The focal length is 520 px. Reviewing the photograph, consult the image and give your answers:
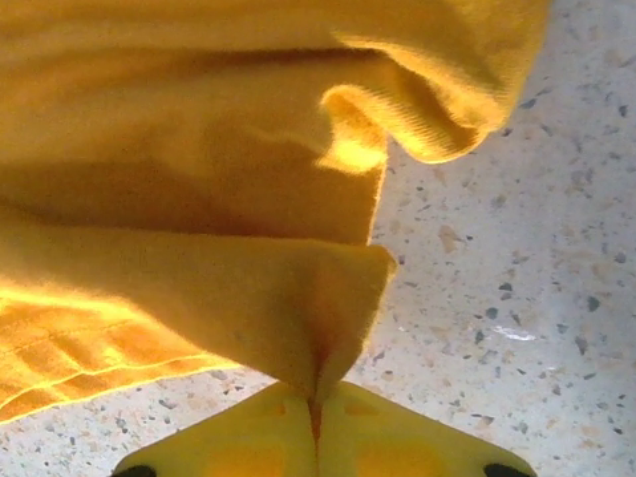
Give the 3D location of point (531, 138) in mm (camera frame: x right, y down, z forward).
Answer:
(43, -20, 105)

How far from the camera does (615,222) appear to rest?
10.7cm

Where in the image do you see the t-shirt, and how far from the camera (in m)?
(150, 93), 0.111 m

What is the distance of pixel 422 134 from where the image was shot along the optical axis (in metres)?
0.104

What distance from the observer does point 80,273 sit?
0.119 m

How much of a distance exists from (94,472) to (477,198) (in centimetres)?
13.7

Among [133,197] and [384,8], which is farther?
[133,197]

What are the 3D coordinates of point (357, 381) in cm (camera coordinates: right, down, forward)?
(1.0, 3.5, 13.0)

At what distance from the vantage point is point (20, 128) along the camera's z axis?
120mm

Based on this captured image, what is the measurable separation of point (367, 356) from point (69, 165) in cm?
8.4

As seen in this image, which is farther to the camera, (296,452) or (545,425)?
(545,425)

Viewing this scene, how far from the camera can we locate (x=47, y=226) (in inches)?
4.84

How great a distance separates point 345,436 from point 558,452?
0.258 ft

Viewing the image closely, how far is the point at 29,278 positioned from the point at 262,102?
0.226 ft

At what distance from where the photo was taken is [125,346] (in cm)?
13.3

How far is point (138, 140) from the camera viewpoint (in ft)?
0.381

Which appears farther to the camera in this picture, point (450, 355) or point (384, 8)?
point (450, 355)

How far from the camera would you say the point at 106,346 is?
0.134m
